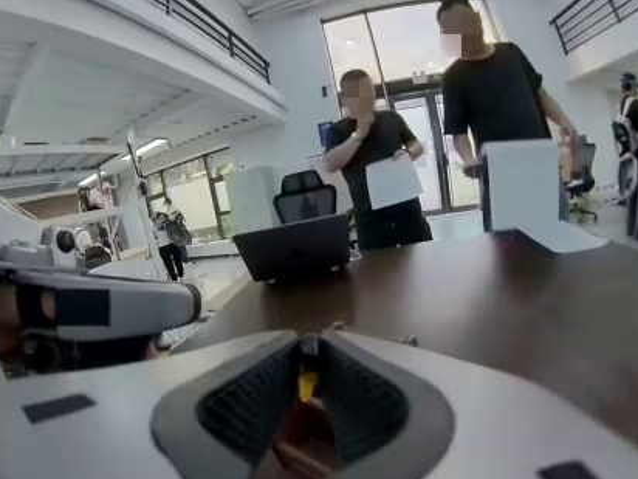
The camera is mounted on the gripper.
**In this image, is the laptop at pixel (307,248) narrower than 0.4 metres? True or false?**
true

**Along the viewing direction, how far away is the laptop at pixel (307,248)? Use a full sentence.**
In camera coordinates, the laptop at pixel (307,248) has a depth of 0.617 metres.

